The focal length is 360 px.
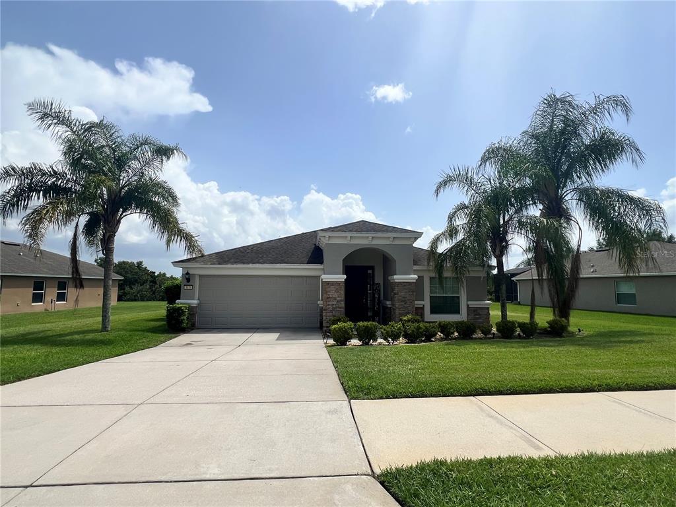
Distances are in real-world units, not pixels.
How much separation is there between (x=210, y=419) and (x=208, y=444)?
76 centimetres

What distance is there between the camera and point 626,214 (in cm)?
1252

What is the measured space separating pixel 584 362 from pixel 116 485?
321 inches

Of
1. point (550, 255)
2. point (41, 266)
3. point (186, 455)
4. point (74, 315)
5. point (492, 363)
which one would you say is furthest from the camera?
point (41, 266)

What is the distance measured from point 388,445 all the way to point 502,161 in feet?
40.7

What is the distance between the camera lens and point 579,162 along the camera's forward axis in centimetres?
1332

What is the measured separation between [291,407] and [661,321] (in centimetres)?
1989

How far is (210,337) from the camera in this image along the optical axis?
12492 millimetres

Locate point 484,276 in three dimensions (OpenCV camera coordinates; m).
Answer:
(5.96, 0.96, 14.88)

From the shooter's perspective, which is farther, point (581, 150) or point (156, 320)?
point (156, 320)

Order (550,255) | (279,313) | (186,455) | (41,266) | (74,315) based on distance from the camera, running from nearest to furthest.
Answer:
(186,455), (550,255), (279,313), (74,315), (41,266)

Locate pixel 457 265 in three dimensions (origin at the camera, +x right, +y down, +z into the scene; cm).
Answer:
(413, 40, 1264)

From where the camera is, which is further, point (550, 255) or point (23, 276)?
point (23, 276)

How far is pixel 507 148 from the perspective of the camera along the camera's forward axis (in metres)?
13.9

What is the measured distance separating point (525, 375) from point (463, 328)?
5.10 m

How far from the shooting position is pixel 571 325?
15.4 m

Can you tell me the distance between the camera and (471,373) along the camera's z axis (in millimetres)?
6523

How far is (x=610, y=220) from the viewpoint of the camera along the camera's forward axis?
40.9ft

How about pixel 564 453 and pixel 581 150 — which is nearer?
pixel 564 453

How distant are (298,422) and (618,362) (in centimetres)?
686

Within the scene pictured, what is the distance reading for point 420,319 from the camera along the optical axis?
13.2 m

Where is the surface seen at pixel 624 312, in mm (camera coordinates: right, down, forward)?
(17217, 3555, 21953)

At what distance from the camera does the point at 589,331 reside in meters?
13.4
